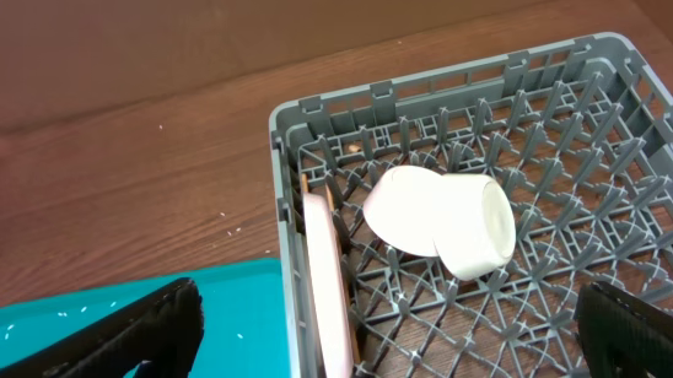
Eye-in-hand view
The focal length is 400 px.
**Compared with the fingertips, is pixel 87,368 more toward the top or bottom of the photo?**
Bottom.

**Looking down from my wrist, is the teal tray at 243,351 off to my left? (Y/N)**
Y

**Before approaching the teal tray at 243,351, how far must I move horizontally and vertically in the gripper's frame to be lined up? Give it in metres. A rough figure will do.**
Left 0.17 m, down 0.33 m.

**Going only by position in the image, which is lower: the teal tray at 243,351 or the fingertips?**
The teal tray at 243,351.

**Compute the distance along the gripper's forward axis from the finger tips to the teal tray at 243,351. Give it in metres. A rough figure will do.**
Approx. 0.25 m.

